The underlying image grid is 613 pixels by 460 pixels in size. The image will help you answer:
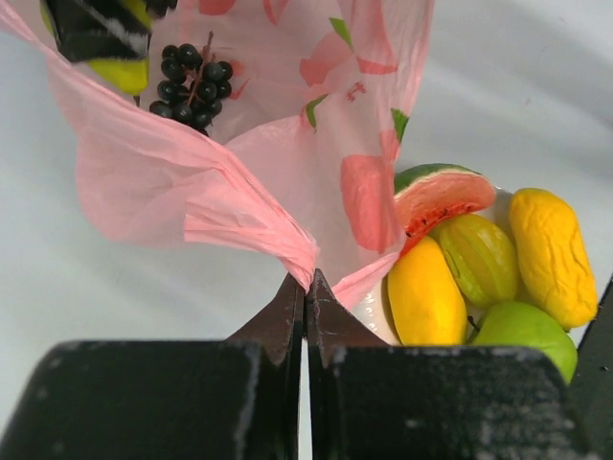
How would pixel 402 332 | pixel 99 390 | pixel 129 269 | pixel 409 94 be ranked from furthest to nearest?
pixel 129 269, pixel 402 332, pixel 409 94, pixel 99 390

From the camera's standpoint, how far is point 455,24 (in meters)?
0.391

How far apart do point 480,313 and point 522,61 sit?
0.894ft

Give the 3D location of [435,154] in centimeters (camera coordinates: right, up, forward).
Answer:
(12.6, 7.6, 37.5)

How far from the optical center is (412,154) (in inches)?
14.72

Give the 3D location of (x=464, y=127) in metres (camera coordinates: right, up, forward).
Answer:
(0.158, 0.105, 0.380)

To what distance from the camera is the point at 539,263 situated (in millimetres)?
302

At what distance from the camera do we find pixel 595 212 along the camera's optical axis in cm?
38.1

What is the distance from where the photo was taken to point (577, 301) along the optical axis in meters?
0.295

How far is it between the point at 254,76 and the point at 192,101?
66 mm

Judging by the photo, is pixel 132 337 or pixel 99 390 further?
pixel 132 337

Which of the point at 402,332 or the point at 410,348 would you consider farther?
the point at 402,332

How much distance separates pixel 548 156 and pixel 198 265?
1.226 feet

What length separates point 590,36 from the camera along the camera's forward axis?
15.70 inches

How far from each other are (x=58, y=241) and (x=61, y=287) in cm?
4.3

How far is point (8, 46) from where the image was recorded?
1.197 ft

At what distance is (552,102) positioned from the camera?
1.276ft

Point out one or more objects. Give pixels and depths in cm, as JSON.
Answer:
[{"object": "fake fruits", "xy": [551, 253], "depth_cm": 29.8}, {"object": "plastic bag", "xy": [202, 183], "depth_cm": 15.8}]
